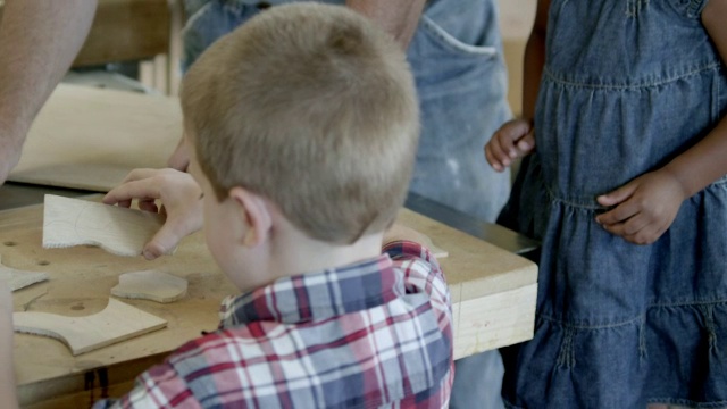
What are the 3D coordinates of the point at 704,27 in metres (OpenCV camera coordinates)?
(0.44, -0.23, 1.39)

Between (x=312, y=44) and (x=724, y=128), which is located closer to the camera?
(x=312, y=44)

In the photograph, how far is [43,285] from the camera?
1.17m

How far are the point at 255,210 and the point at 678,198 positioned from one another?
0.71 metres

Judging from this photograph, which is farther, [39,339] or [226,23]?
[226,23]

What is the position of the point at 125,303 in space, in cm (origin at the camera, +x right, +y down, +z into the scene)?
(-24, 10, 111)

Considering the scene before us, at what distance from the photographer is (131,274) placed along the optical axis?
1175mm

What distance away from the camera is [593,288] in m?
1.46

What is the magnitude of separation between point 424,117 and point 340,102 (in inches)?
44.6

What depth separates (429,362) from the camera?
3.14 feet

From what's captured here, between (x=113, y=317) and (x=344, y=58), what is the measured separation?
0.39 m

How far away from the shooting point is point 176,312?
112cm

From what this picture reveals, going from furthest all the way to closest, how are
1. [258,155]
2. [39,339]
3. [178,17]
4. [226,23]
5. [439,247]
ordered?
1. [178,17]
2. [226,23]
3. [439,247]
4. [39,339]
5. [258,155]

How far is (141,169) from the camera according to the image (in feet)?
4.43

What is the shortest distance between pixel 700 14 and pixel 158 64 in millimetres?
2391

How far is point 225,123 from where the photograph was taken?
0.87 m

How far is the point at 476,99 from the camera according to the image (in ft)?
6.53

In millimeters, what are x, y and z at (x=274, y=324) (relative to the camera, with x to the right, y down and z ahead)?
(-74, 99, 895)

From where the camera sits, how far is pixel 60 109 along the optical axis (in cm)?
201

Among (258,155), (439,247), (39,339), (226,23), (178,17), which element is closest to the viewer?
(258,155)

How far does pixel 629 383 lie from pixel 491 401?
0.65 feet

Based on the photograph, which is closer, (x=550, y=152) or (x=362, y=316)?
(x=362, y=316)

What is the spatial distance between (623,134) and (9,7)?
2.87ft
